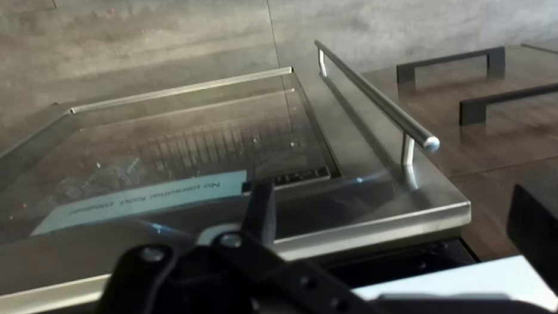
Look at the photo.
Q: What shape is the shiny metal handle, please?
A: It is a long, straight, rounded bar.
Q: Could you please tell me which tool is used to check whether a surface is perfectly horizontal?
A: A spirit level
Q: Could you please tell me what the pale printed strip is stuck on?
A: The pale printed strip is on the glass panel of the metal-framed door.
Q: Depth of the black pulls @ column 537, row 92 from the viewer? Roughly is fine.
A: 573 mm
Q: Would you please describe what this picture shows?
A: A tilted view shows a metal-framed glass door with a bar handle and a printed label, next to brown panels with black handles, with dark gripper parts in the foreground.
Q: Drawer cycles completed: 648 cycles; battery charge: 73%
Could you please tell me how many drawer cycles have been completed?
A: 648 drawer cycles have been completed.
